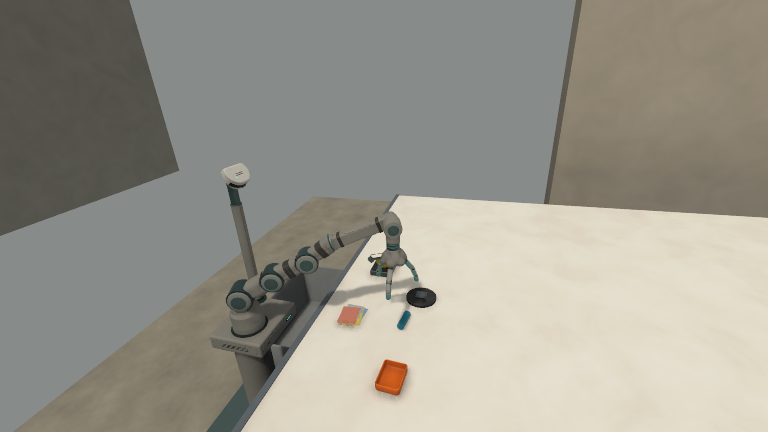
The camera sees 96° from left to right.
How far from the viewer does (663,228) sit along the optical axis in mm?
2448

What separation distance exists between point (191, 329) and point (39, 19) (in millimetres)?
5746

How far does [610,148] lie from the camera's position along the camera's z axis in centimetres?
348.3

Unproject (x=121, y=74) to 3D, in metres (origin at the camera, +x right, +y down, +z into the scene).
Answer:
(-4.895, -2.638, 6.447)

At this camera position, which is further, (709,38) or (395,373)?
(709,38)

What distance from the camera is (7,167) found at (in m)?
5.001

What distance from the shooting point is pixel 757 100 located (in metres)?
3.023

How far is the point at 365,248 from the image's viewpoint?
2364mm

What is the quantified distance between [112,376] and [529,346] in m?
2.939

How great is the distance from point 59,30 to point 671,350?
829.3 centimetres

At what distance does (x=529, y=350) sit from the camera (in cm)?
148.8

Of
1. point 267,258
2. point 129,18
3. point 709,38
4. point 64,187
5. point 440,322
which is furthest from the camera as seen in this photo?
point 129,18

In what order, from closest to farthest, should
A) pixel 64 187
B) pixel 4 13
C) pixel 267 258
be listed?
pixel 267 258
pixel 4 13
pixel 64 187

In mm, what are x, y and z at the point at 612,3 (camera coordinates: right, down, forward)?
(2000, -1860, 3027)

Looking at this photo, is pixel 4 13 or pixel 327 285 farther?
pixel 4 13

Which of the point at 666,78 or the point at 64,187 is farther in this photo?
the point at 64,187

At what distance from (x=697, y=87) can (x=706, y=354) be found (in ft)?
9.248

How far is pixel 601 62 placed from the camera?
10.558 feet

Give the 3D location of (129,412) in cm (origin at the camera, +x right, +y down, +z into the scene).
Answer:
(-169.5, 130.8, 230.2)

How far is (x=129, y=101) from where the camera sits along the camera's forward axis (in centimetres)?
662.8

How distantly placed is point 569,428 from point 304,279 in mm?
2429

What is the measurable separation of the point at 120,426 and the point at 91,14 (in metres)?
6.877

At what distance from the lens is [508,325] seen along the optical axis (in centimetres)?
163.2
